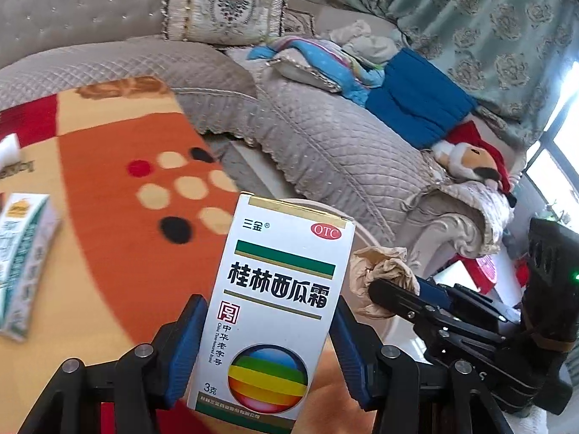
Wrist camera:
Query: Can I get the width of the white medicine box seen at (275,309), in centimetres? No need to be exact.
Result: 5
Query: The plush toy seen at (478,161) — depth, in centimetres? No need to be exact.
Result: 71
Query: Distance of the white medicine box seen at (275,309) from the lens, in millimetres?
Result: 100
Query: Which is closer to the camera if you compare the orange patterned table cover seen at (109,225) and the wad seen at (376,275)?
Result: wad
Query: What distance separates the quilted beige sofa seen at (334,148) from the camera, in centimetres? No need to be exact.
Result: 78
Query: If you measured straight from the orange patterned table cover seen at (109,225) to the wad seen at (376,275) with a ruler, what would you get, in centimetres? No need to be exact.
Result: 23
